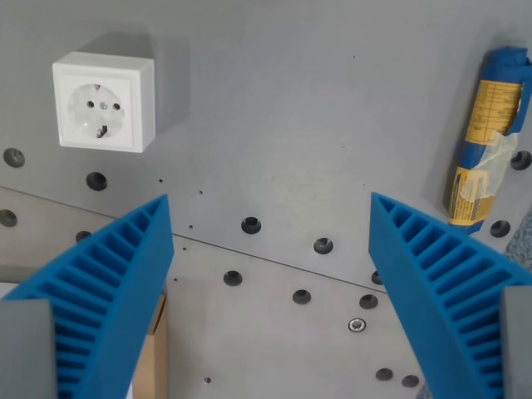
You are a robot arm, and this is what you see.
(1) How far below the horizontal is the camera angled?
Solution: 65°.
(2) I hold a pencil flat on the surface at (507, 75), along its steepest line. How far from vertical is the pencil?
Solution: 74°.
